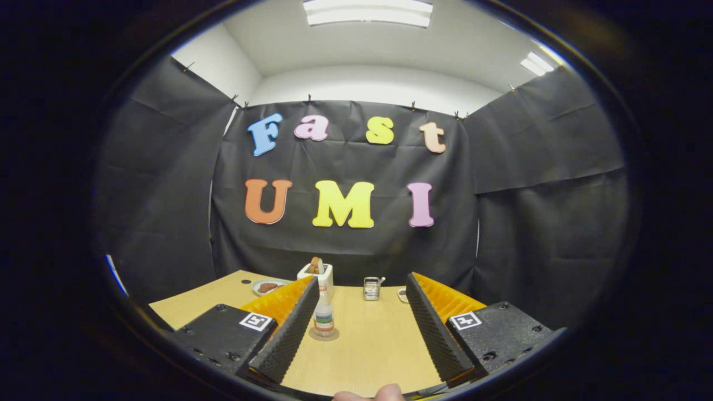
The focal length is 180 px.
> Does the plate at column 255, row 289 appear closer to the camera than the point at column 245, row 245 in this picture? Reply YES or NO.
YES
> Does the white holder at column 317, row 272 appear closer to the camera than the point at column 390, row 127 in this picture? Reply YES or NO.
YES
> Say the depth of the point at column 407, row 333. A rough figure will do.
approx. 44 cm
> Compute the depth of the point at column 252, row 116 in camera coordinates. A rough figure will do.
approx. 120 cm
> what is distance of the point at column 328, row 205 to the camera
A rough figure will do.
approx. 104 cm
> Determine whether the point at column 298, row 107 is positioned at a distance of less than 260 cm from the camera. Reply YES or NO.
YES
